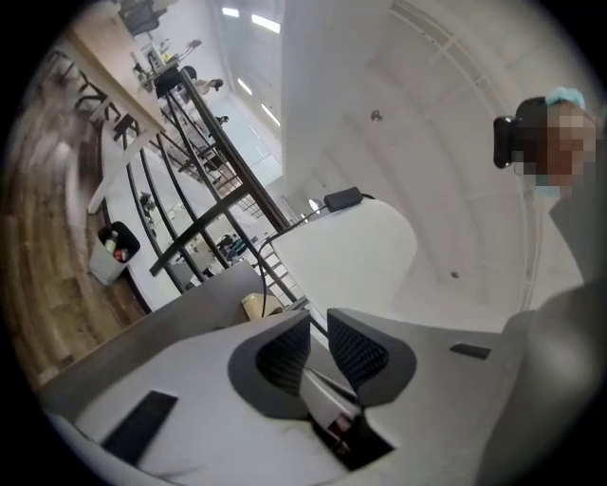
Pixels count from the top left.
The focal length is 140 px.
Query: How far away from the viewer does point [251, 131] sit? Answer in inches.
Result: 174.6 inches
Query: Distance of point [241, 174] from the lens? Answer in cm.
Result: 70.9 centimeters
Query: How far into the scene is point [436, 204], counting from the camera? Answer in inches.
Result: 87.3 inches
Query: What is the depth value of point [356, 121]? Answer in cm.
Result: 248.0 centimeters
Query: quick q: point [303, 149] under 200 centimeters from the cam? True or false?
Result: false
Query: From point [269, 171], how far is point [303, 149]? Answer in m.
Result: 1.979 meters
